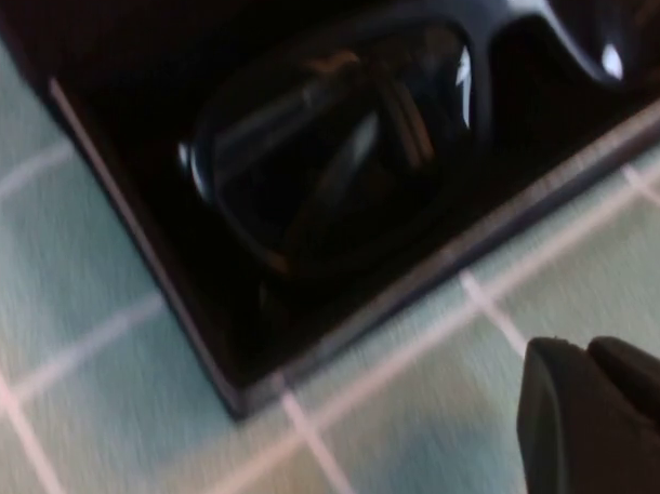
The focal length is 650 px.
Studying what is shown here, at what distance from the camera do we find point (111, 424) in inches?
5.85

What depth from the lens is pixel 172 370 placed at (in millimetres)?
151

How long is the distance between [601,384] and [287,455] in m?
0.077

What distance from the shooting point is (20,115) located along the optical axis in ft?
0.545

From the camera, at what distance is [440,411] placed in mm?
149

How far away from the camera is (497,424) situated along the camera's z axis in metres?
0.149

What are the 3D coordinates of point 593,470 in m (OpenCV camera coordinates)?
(0.029, 0.025, 0.072)

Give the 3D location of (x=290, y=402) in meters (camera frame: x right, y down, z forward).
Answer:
(-0.009, 0.036, 0.150)

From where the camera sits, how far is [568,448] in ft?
0.254

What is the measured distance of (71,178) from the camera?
0.163 meters

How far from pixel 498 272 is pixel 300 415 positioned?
0.058m

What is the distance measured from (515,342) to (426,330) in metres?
0.021

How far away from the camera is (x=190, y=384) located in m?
0.150

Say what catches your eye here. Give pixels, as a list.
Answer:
- case (345, 330)
- glasses (334, 147)
